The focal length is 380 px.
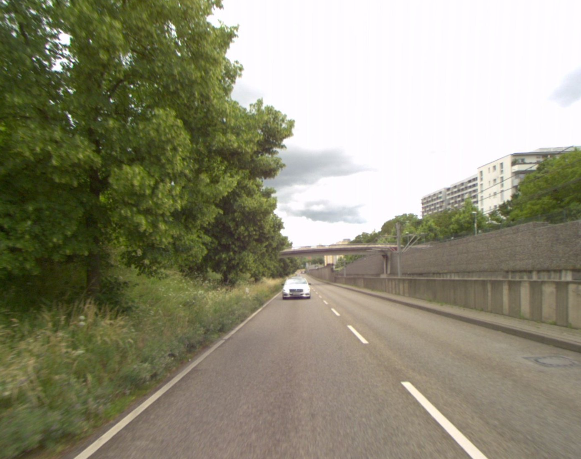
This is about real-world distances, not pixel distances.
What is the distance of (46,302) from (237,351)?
418 cm

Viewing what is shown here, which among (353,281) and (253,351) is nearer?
(253,351)

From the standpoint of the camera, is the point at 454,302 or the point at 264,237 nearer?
the point at 454,302

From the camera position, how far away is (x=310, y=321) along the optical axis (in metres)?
13.5

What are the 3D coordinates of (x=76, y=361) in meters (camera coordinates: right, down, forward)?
(-2.83, 1.76, 4.90)

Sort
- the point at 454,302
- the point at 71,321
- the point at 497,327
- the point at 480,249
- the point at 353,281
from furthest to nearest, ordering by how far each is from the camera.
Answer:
the point at 353,281 → the point at 480,249 → the point at 454,302 → the point at 497,327 → the point at 71,321

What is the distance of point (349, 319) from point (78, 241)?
30.4 feet

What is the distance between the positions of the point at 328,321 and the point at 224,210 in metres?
11.6

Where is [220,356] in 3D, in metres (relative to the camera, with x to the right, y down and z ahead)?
(-1.48, 2.74, 7.88)

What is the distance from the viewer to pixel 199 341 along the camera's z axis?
7.92m

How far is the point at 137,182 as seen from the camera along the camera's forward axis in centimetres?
599

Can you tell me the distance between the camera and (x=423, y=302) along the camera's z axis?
1753 cm

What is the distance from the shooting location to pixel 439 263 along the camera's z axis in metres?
41.7

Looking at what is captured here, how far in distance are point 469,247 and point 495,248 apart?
472cm

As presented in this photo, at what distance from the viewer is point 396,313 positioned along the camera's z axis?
49.2 feet

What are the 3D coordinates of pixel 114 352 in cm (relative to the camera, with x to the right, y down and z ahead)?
(-270, 189, 569)

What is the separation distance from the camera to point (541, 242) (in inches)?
945

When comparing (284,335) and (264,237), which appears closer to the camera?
(284,335)

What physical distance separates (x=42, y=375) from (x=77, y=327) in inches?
104

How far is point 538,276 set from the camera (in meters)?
23.0

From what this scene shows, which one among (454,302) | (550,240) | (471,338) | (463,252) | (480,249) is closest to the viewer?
(471,338)

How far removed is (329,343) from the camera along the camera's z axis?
8.93 metres

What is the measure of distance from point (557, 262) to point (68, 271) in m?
25.0
